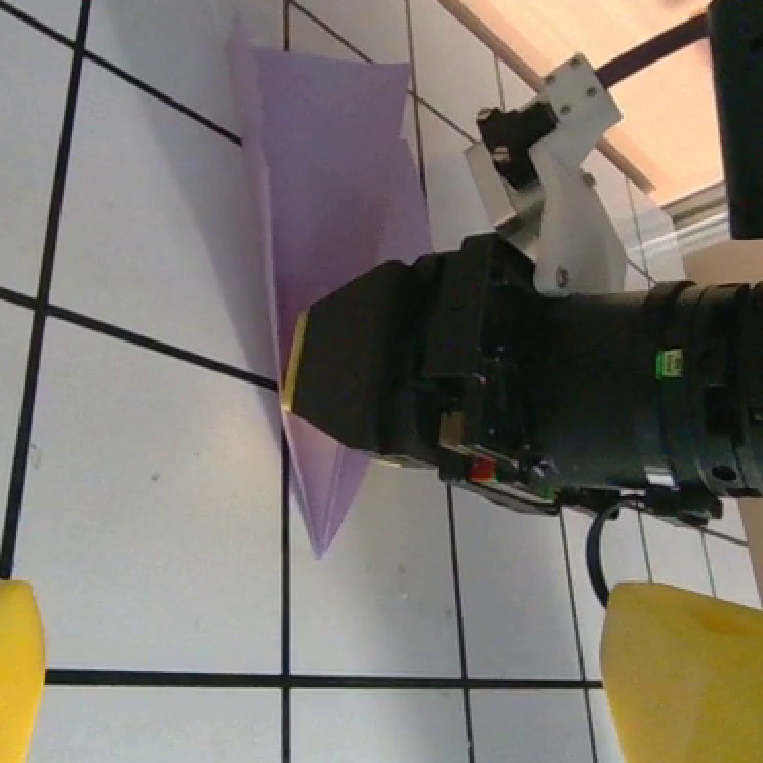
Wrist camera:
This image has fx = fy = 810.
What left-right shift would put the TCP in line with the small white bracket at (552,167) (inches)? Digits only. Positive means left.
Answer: -2.9
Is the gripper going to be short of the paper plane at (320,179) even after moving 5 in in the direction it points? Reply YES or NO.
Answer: YES
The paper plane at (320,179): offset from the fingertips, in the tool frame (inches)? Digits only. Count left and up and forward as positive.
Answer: [-0.1, -1.1, +11.1]
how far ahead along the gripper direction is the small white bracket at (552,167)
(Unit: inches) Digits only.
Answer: 7.0
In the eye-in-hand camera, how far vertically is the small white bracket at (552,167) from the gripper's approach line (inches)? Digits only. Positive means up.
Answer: +0.2
